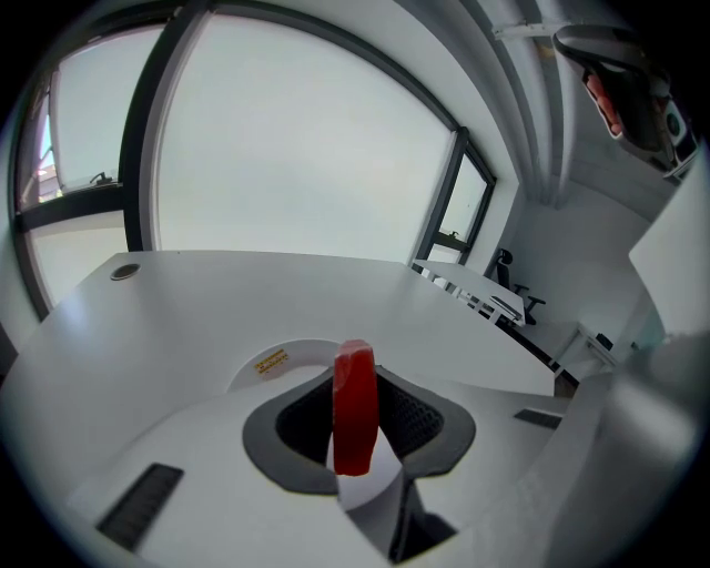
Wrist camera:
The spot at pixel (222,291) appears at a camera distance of 0.246 m.
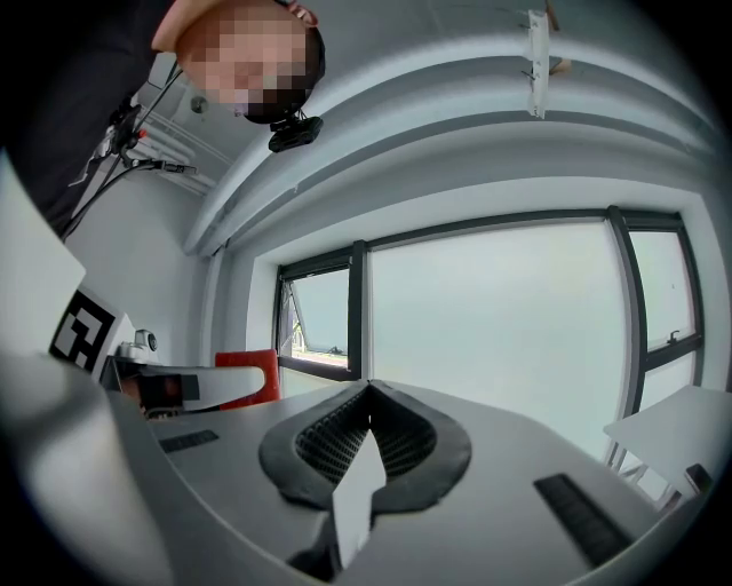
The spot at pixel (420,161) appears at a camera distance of 0.711 m.
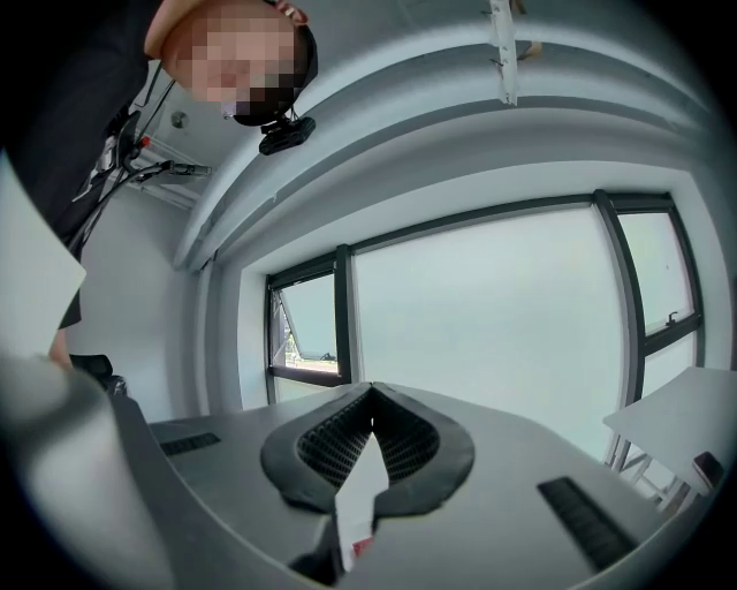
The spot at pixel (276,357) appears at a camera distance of 1.426 m.
